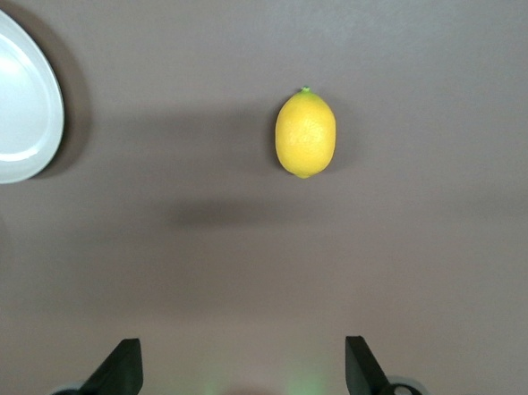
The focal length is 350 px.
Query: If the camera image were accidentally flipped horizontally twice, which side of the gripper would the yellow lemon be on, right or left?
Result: Right
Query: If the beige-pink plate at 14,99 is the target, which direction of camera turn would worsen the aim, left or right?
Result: Right
